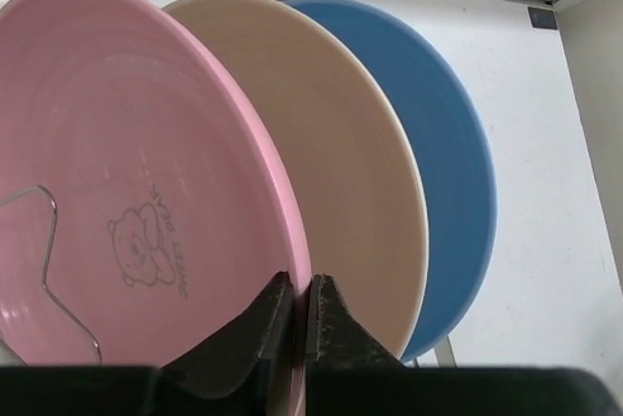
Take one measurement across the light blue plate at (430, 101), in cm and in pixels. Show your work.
Physical size ~ 15.0 cm
Edges: (367, 5), (464, 314)
Apparent size = sqrt((464 - 367)**2 + (314 - 5)**2) = 324 px
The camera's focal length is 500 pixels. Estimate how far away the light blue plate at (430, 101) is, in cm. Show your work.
Distance from the camera = focal length * physical size / apparent size = 500 * 15.0 / 324 = 23.1 cm
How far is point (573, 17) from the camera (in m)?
0.918
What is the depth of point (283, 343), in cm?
10.6
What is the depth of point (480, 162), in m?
0.213
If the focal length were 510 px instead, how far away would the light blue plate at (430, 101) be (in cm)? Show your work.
Distance from the camera = focal length * physical size / apparent size = 510 * 15.0 / 324 = 23.6 cm
